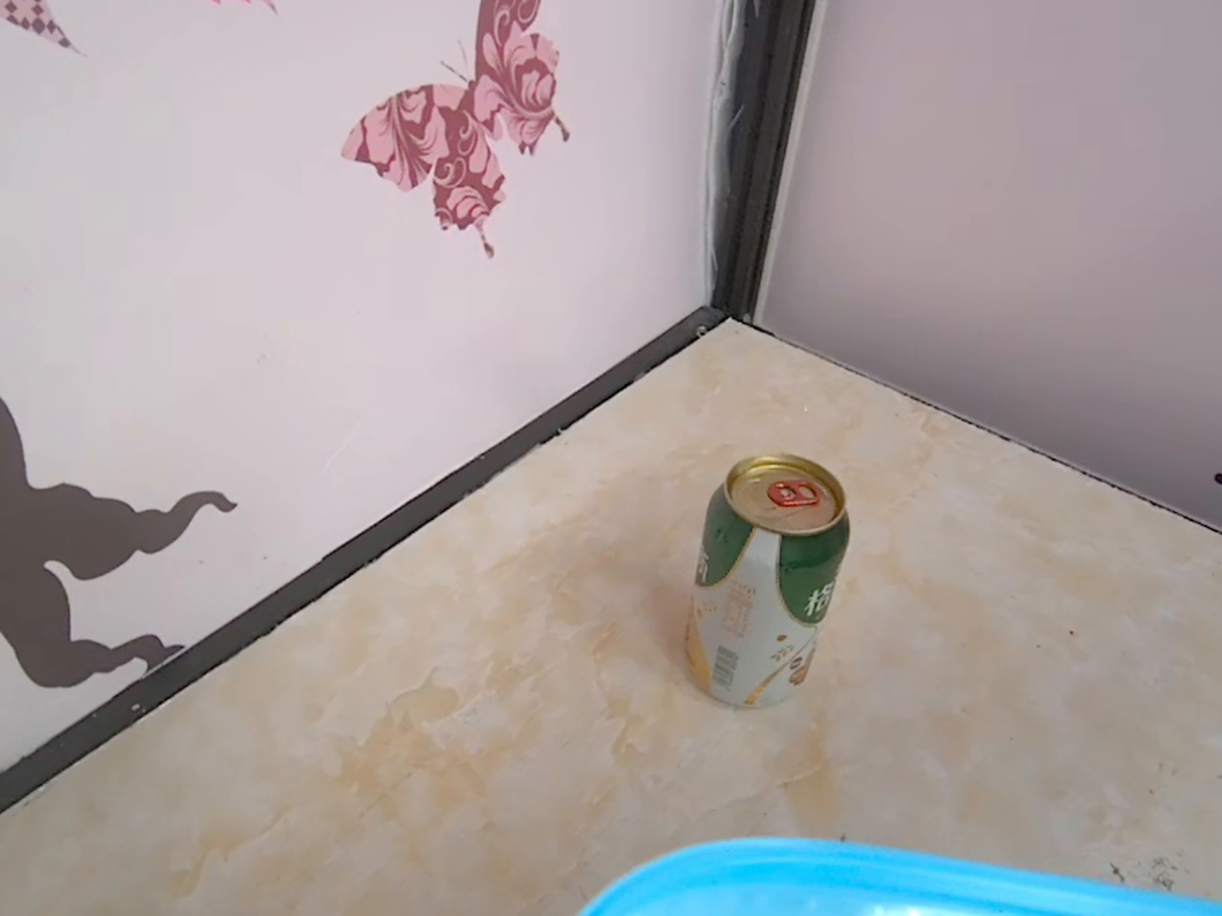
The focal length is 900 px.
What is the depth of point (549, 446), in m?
0.629
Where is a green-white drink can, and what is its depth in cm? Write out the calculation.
Pixel: (775, 535)
Edge pixels: (743, 706), (790, 456)
Apparent size = sqrt((790 - 743)**2 + (706 - 456)**2) = 254 px
Actual size ~ 12.0 cm
Distance = focal length * actual size / apparent size = 900 * 12.0 / 254 = 42.5 cm
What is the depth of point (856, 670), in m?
0.491
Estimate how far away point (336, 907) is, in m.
0.403
